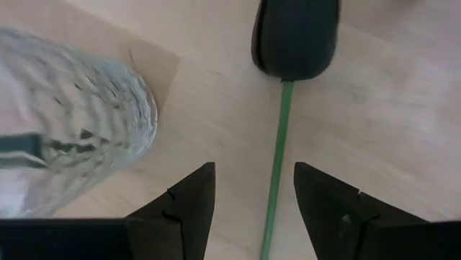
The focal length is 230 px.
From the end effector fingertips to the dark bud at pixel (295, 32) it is 63 mm.
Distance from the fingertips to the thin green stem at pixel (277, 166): 19 mm.
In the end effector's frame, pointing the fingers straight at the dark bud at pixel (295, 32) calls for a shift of 16 mm right and 60 mm up.
